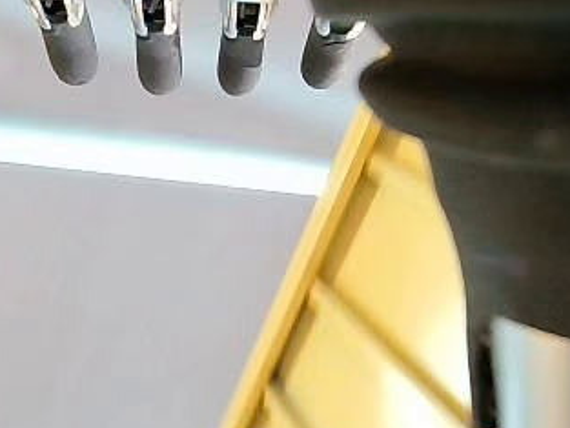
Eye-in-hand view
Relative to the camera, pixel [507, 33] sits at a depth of 0.053 m.
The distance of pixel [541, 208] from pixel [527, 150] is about 0.009 m.
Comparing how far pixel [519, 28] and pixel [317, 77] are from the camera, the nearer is pixel [519, 28].
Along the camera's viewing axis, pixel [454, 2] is 0.053 m out.
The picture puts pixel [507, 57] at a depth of 0.054 m.
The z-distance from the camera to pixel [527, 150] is 0.054 m.
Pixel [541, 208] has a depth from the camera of 0.060 m.
